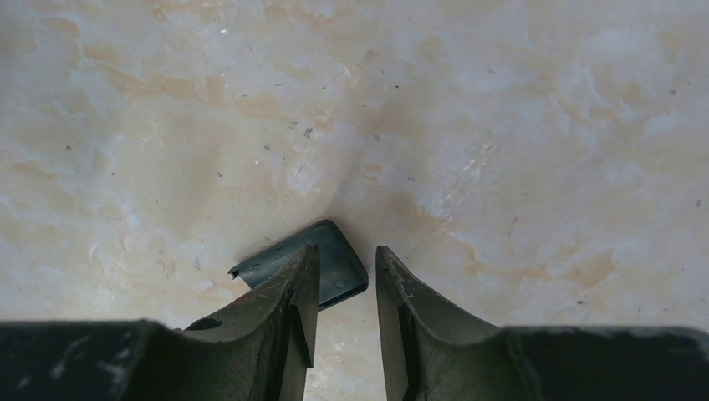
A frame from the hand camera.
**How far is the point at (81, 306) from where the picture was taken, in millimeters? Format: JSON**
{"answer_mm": 194}

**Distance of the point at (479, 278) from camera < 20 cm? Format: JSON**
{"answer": true}

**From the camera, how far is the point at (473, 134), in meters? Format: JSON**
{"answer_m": 0.144}

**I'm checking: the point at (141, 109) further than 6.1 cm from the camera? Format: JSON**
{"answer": true}

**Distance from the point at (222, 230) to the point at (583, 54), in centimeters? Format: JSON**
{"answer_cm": 16.4}

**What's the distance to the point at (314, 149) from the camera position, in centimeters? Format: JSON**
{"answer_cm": 15.2}

